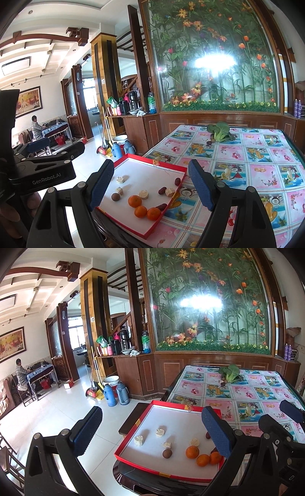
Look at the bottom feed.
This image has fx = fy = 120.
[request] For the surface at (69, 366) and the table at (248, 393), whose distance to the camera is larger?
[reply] The surface at (69, 366) sits farther back.
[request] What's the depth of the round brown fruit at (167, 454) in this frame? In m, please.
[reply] Around 0.22 m.
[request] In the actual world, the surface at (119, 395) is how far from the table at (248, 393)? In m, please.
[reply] They're about 1.54 m apart.
